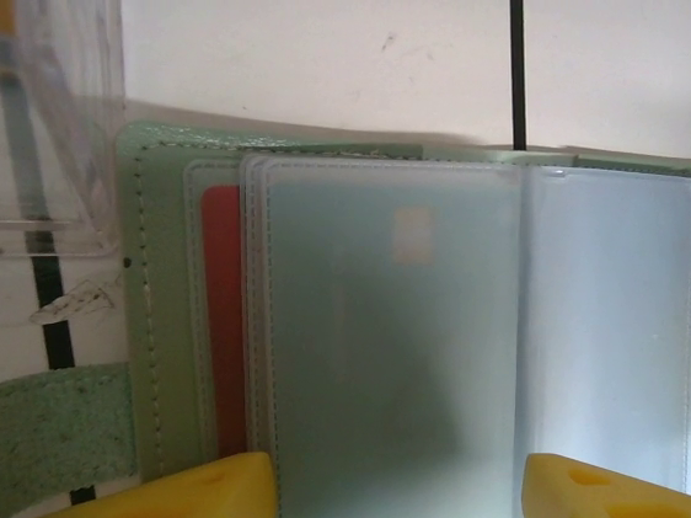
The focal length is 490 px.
<question>If the picture were rotated 90 degrees to the right, would the red card @ (224, 321) sit below or above the flat pale card @ (394, 369)?</question>
<answer>Above</answer>
<question>If I pad the canvas so the red card @ (224, 321) ends up centred, which side needs no padding, right or left?</question>
<answer>Right</answer>
